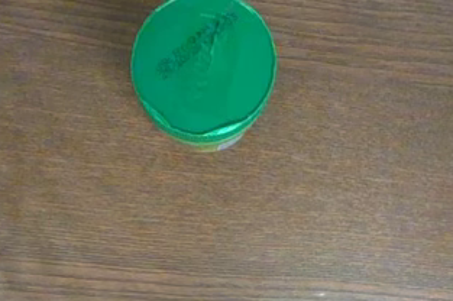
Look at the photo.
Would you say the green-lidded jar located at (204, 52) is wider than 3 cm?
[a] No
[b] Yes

b

